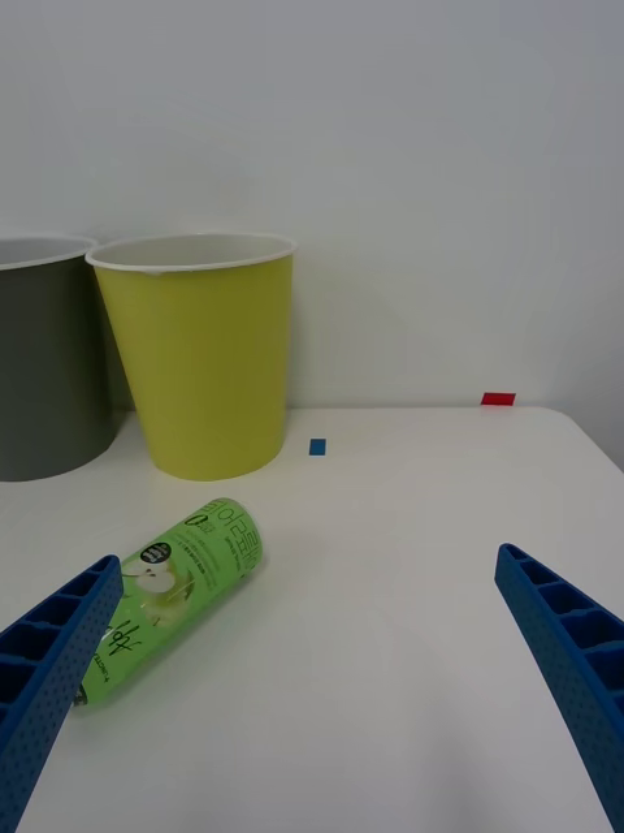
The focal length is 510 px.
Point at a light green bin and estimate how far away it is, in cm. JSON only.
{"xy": [202, 359], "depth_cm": 46.7}
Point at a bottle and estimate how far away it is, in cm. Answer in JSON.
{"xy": [174, 591], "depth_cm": 34.2}
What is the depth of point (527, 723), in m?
0.308
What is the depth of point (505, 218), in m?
0.575
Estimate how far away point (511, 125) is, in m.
0.530
